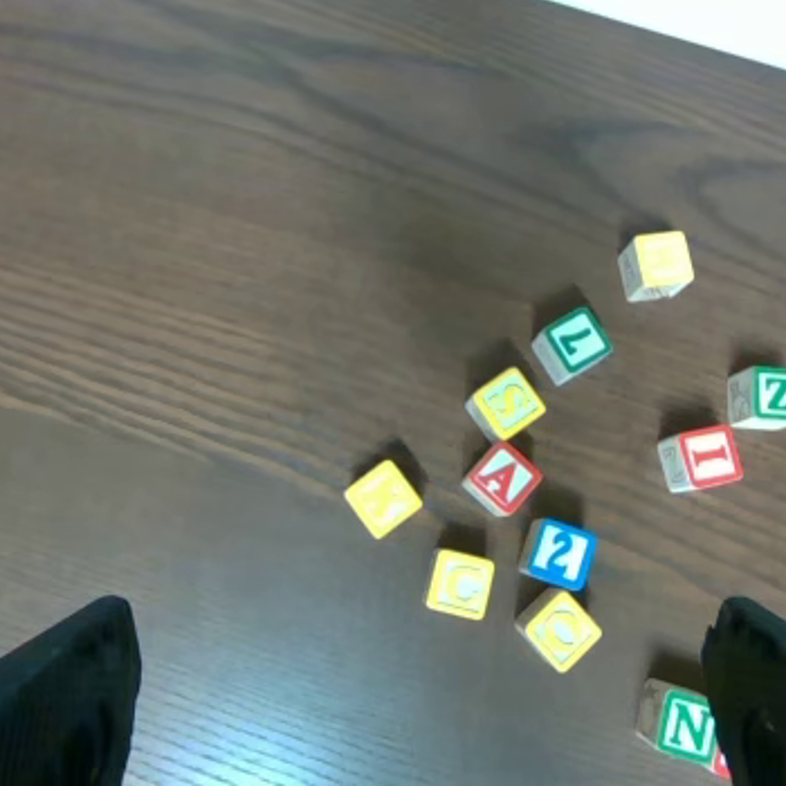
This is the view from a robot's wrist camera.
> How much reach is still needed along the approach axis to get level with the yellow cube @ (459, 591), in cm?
21.5 cm more.
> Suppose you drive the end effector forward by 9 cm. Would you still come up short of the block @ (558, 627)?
Yes
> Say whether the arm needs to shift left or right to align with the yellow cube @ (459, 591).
Right.
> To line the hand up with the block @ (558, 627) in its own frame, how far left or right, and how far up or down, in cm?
Shift 7.2 cm right and 20.2 cm down.
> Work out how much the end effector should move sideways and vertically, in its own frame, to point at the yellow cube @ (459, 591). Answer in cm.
You'd move 2.2 cm right and 18.6 cm down.
